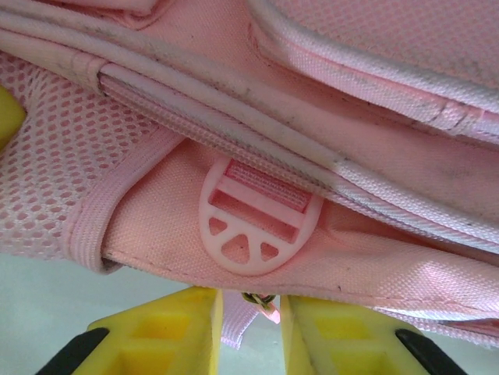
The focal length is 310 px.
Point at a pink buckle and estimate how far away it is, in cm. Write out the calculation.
Position in the image: (260, 202)
Edges: (231, 270), (271, 177)
Span in pixels = sqrt((271 - 231)^2 + (270 - 177)^2) = 101 px
Physical span: about 2.4 cm
Depth = focal length * physical span / span in pixels = 310 * 2.4 / 101 = 7.4 cm
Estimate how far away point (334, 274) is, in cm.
7.1
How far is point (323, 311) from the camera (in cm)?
7.2
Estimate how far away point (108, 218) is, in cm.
7.1
